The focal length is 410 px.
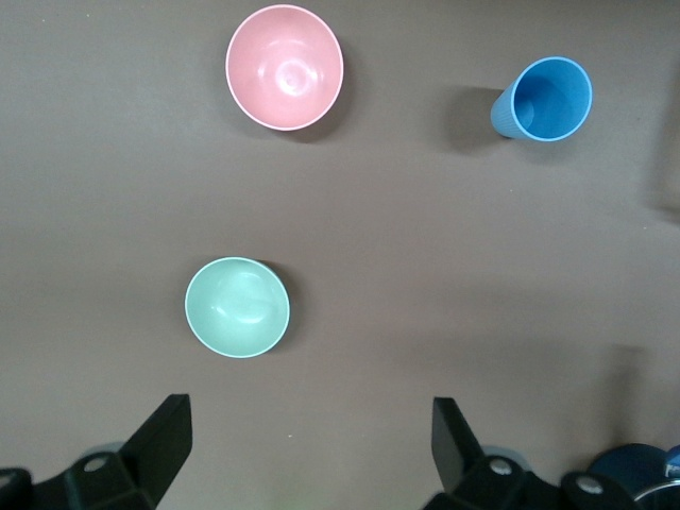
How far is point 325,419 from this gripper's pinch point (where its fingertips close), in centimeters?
48.2

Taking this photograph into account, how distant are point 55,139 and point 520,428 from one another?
767 mm

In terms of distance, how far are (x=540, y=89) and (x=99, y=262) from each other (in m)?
0.618

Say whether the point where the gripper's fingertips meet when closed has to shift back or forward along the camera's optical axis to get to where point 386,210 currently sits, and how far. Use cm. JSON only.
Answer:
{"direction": "forward", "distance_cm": 38.6}

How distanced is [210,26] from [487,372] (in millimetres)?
595

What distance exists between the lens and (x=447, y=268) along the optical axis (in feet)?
1.844

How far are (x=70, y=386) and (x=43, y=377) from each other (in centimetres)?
4.3

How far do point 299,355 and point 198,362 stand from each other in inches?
5.88

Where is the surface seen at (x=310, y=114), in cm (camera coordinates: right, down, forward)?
(-3.9, -17.3, 49.8)

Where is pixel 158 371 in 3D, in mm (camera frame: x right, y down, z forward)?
(-271, 169, 603)

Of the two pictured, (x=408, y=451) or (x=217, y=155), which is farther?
(x=408, y=451)

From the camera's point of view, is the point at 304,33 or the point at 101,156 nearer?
the point at 304,33

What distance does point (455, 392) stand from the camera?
1.953 feet

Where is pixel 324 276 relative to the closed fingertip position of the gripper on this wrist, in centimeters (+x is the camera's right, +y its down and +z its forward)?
(-1.4, -3.2, 40.6)

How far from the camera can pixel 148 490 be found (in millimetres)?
116

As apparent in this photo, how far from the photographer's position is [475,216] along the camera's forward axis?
0.548 m

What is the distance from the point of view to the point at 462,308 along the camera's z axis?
572 millimetres

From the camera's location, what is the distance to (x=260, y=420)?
613 millimetres

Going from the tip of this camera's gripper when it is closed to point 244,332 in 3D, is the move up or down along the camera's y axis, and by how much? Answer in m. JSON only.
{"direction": "down", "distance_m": 0.044}

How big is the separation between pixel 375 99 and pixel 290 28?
131mm

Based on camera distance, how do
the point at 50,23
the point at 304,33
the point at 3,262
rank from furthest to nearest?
the point at 3,262 > the point at 50,23 > the point at 304,33

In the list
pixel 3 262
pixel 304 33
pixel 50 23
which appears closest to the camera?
pixel 304 33

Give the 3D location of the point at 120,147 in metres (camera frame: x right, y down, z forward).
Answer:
(-0.296, -0.146, 0.544)

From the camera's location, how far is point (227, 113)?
0.533 metres

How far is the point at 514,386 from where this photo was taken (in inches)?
23.26

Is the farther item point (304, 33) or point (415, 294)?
point (415, 294)

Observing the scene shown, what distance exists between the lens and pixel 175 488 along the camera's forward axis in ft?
2.096
